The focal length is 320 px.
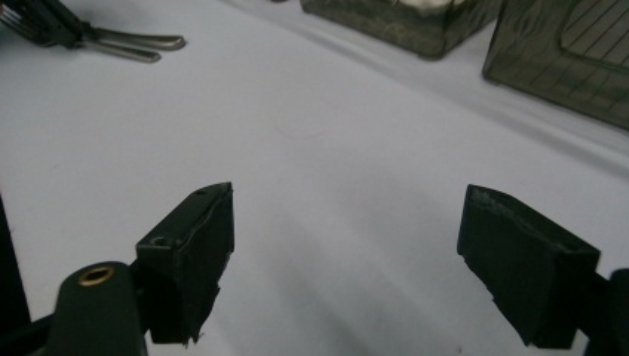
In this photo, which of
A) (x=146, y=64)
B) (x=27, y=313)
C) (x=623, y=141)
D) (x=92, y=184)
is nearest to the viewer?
(x=27, y=313)

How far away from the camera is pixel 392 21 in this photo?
0.23m

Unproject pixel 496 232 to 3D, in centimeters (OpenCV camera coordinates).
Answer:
(4.6, 1.4, 8.2)

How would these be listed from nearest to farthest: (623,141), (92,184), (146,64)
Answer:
(623,141)
(92,184)
(146,64)

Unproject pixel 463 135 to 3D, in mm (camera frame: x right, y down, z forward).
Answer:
(82, -23, 176)

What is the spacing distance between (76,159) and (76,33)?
17.2 centimetres

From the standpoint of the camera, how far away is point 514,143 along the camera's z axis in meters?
0.17

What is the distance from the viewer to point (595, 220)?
0.14 metres

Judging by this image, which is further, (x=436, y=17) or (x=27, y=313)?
(x=436, y=17)

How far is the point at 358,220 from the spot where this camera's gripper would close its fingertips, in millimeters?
43

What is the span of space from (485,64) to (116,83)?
0.28 m

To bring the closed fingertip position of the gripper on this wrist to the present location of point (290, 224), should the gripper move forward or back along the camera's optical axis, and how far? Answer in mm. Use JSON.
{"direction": "forward", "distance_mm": 43}

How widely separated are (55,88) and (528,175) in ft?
1.15

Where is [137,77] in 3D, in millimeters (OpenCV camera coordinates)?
(-146, -83, 264)

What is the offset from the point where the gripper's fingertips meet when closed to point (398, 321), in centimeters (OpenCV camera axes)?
(2.3, 4.8, 0.9)

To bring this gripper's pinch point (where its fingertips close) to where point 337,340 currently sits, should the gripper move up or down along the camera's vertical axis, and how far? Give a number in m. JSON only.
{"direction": "down", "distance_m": 0.054}

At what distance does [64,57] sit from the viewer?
1.005 feet

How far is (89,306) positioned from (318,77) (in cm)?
20.3

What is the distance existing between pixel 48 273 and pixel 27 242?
2.9cm

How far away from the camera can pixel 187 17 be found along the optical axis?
1.072 feet

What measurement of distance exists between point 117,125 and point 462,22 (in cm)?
24.8

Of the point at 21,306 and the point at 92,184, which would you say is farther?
the point at 92,184

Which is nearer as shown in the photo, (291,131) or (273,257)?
(273,257)

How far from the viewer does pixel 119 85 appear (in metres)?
0.26

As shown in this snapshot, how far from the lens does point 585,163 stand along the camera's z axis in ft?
0.51

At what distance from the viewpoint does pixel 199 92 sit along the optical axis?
0.780 feet

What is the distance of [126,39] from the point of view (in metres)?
0.30
